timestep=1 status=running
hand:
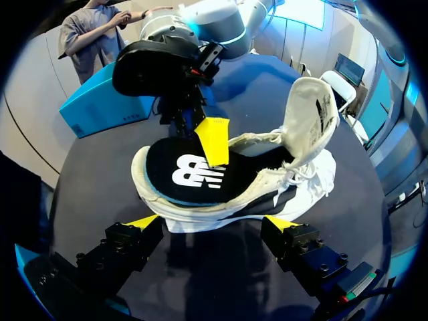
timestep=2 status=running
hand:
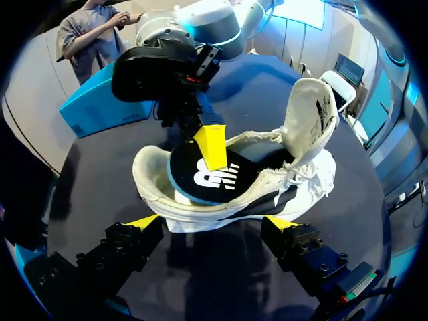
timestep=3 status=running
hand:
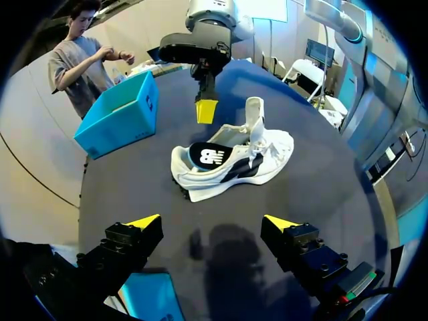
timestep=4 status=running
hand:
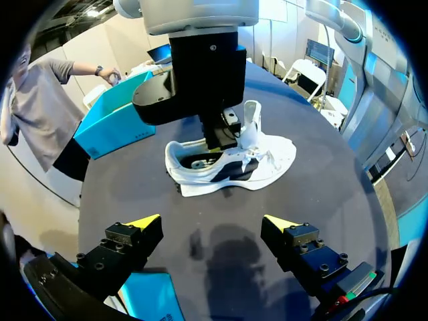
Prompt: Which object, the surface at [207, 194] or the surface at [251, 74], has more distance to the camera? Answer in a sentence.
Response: When the surface at [207, 194] and the surface at [251, 74] are compared by camera distance, the farther is the surface at [251, 74].

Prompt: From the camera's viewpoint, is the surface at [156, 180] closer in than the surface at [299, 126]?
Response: yep

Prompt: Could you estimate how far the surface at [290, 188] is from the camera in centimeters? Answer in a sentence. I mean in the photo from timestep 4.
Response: The distance from the camera to the surface at [290, 188] is 28.8 cm.

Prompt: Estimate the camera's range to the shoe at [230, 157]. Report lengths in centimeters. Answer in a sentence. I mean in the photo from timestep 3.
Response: The shoe at [230, 157] sits 23.6 cm from the camera.

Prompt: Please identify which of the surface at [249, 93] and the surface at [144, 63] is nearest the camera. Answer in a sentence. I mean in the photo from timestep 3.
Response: Between the surface at [249, 93] and the surface at [144, 63], the one more in the foreground is the surface at [249, 93].

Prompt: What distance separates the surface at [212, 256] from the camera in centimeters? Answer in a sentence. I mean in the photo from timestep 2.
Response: The z-distance from the camera to the surface at [212, 256] is 16.0 cm.

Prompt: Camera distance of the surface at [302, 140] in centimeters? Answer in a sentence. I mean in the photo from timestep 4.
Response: The surface at [302, 140] has a depth from the camera of 36.3 cm.

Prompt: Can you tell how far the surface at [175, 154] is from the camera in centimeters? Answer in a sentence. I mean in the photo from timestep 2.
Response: Looking through the camera, the surface at [175, 154] is about 12.6 cm away.

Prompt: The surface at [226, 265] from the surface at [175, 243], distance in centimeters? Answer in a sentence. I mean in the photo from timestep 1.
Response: The actual distance between the surface at [226, 265] and the surface at [175, 243] is close to 7.7 cm.

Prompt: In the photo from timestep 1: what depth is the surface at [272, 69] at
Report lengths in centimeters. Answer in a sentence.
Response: From the lens, the surface at [272, 69] is about 51.0 cm away.

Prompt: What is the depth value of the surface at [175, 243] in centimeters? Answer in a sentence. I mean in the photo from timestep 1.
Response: The depth of the surface at [175, 243] is 17.1 cm.

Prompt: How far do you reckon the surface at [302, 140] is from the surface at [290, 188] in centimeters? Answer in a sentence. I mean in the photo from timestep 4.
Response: distance from the surface at [302, 140] to the surface at [290, 188] is roughly 17.5 cm

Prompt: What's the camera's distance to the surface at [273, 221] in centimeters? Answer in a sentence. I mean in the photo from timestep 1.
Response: The depth of the surface at [273, 221] is 8.3 cm.

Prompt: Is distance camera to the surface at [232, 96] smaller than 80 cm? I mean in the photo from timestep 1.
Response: yep

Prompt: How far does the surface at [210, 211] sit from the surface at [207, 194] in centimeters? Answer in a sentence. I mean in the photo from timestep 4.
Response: Measured in 3D, the distance from the surface at [207, 194] to the surface at [210, 211] is 4.1 cm.

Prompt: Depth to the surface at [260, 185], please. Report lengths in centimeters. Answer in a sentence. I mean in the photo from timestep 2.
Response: From the lens, the surface at [260, 185] is about 9.7 cm away.

